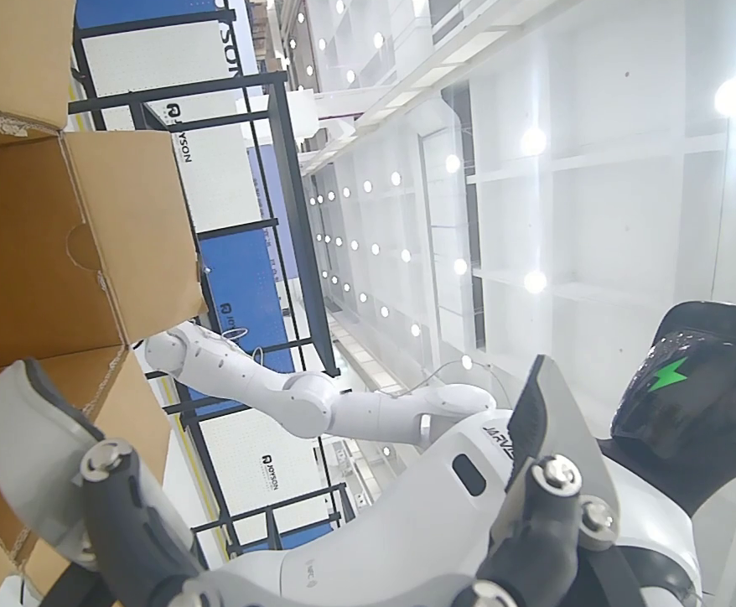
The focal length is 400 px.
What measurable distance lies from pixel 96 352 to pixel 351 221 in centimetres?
709.5

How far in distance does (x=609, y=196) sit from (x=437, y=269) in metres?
2.647

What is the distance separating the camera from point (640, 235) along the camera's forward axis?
3238 millimetres

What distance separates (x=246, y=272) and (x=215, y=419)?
1.309 meters

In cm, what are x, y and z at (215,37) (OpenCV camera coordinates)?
(-103.0, -180.6, 275.9)

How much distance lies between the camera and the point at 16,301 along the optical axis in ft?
1.273

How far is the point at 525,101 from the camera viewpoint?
4.060 m

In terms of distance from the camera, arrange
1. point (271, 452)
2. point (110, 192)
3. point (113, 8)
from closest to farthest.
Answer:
point (110, 192) → point (113, 8) → point (271, 452)

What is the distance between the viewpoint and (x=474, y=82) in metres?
4.647

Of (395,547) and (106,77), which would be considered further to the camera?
(106,77)

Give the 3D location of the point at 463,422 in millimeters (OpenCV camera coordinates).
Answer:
(130, 161, 539)

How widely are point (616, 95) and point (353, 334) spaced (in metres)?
5.267

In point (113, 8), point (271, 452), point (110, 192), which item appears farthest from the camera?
point (271, 452)

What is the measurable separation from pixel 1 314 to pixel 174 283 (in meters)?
0.187

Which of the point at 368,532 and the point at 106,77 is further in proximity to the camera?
the point at 106,77

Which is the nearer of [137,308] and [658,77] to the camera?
[137,308]

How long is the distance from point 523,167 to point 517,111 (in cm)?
53.4

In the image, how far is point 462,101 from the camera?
16.117 feet

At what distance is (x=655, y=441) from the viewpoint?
485 millimetres

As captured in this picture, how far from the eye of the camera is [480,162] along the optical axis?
187.51 inches

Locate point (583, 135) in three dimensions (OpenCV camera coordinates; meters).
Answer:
(1.791, -1.392, 3.529)

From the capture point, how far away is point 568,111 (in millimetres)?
3614

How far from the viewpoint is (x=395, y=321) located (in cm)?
685.3
